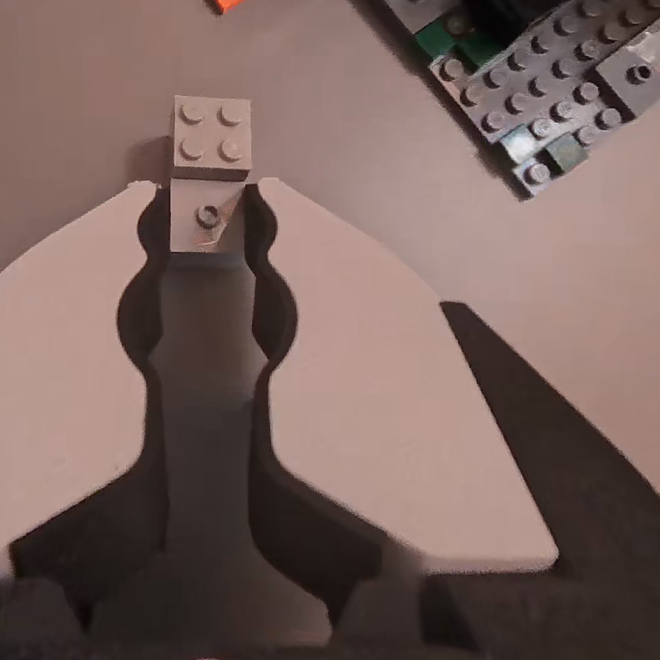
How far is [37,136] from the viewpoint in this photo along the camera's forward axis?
0.14 metres

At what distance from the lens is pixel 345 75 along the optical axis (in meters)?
0.16

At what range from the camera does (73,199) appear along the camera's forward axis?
0.14m

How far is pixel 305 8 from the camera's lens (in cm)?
15.9

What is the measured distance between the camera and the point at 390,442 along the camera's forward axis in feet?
0.26

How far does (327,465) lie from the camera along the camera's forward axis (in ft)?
0.25

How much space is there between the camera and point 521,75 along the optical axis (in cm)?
16.9
